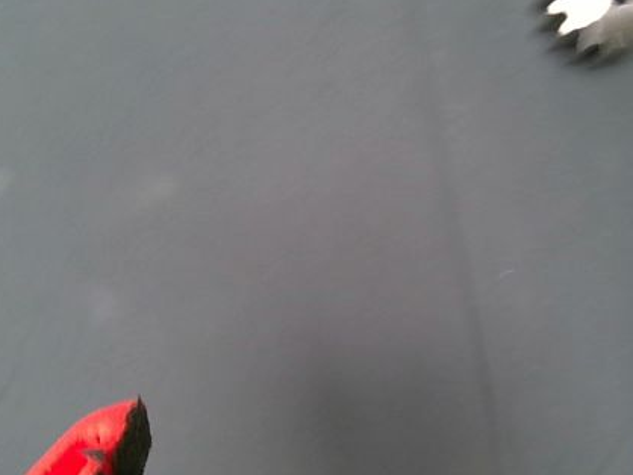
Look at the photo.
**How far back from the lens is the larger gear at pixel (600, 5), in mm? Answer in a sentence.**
I'd estimate 261 millimetres.

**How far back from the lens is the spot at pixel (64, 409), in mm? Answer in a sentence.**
I'd estimate 295 millimetres.

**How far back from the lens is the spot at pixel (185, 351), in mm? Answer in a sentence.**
I'd estimate 291 millimetres.

